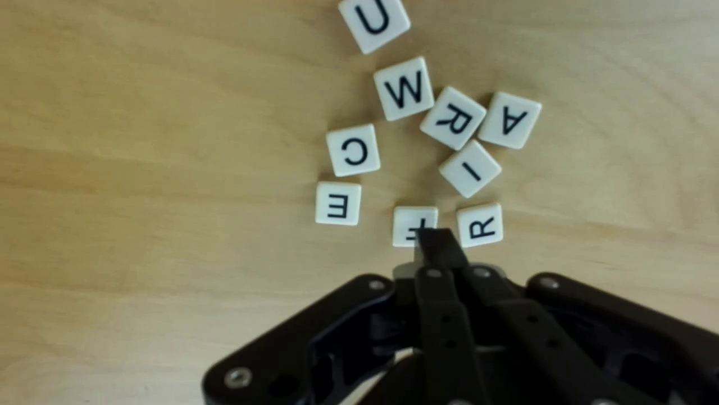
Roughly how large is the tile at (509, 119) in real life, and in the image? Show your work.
Physical size ≈ 1.9 cm
Edge pixels: (500, 144), (519, 97)
Size in the image = √((519 - 500)² + (144 - 97)²) = 51 px
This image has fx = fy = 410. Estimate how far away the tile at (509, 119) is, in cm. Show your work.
Depth = focal length · physical size / size in the image = 410 · 1.9 / 51 = 15.3 cm
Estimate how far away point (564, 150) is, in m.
0.17
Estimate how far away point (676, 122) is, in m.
0.16
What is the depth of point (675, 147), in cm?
16.8
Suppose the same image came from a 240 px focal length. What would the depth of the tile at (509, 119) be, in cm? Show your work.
Depth = focal length · physical size / size in the image = 240 · 1.9 / 51 = 8.9 cm
